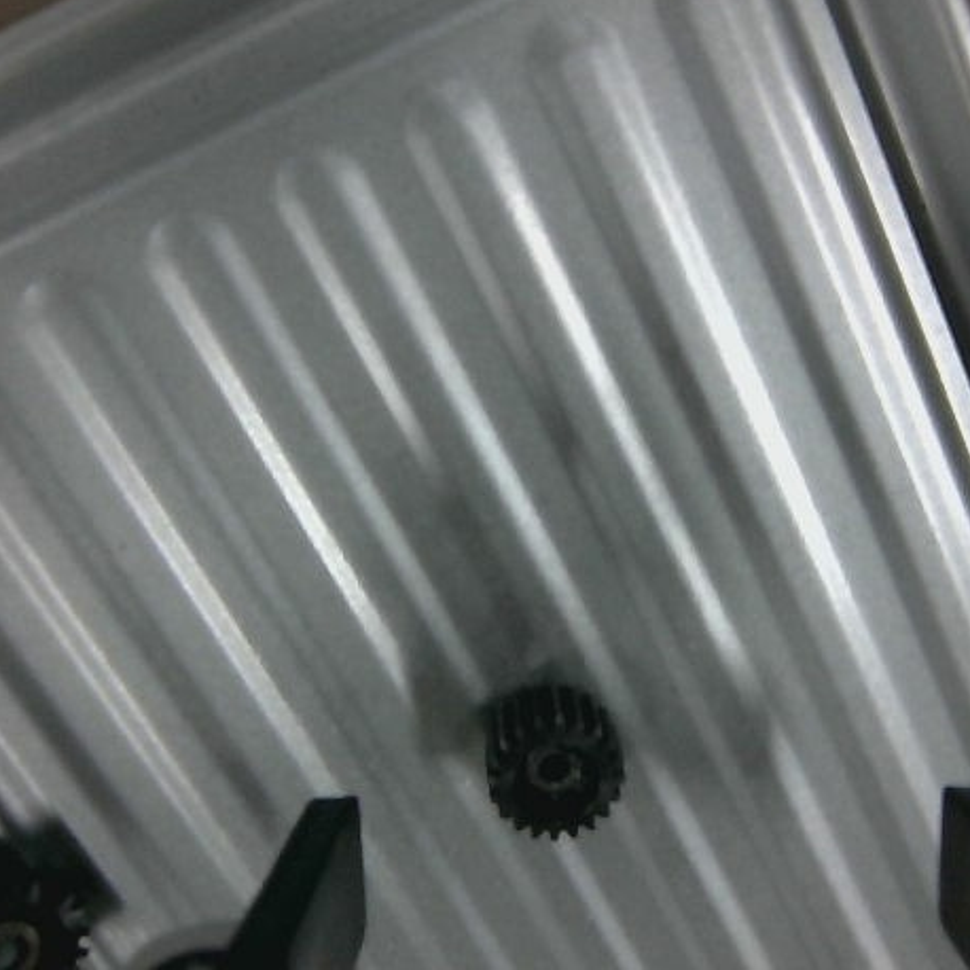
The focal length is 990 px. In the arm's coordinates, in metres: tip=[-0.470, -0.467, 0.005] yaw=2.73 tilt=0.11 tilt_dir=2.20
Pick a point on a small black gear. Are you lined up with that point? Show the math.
Small black gear: at (555, 759)
Where the gripper would land: (637, 795)
Error right in the image ~ -0.015 m
Error up in the image ~ 0.011 m
Image right, in the arm's axes = (cos(yaw), sin(yaw)) = (cos(2.73), sin(2.73)) = (-0.916, 0.400)
Image up, in the arm's axes = (-sin(yaw), cos(yaw)) = (-0.400, -0.916)
Move = error right * image right + error up * image up = -0.015 * (-0.916, 0.400) + 0.011 * (-0.400, -0.916) = (0.009, -0.016) m
Target = tip + move = (-0.470, -0.467) + (0.009, -0.016) = (-0.461, -0.483) m
Length of the move = sqrt(0.009**2 + (-0.016)**2) = 0.018 m
Lined up (within 0.02 m)? 0.018 < 0.02, so yes
